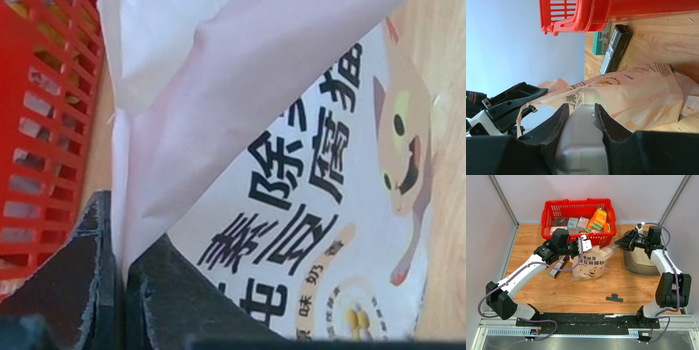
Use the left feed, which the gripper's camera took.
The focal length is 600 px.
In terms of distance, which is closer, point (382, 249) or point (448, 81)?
point (382, 249)

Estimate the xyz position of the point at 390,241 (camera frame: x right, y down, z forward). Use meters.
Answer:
(0.061, 0.026, 0.257)

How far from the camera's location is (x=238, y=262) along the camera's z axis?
180mm

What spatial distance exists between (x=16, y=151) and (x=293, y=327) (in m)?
0.19

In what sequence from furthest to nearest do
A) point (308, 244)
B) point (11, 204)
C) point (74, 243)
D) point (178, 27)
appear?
1. point (11, 204)
2. point (308, 244)
3. point (178, 27)
4. point (74, 243)

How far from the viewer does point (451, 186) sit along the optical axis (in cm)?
36.8

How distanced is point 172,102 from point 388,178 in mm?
154

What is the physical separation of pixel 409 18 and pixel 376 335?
0.688 feet

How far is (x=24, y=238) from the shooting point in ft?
1.11

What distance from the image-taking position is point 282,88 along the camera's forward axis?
0.376 ft

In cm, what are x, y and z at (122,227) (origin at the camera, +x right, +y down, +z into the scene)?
(-2.0, 1.0, 10.8)

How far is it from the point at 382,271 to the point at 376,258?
0.033ft

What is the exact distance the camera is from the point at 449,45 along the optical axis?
1.235 ft

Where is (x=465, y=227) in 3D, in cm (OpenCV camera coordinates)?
(12.7, 2.9, 36.4)

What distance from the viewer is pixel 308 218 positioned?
0.20 meters

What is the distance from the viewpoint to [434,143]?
1.221ft

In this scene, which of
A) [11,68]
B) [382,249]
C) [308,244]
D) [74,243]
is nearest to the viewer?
[74,243]

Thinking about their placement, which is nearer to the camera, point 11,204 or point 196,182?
point 196,182

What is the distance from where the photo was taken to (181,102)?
110mm

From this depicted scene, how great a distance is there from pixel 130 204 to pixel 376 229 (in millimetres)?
153

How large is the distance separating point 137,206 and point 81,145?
1.014ft

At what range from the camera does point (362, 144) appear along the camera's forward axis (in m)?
0.22

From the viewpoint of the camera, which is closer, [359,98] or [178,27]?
[178,27]
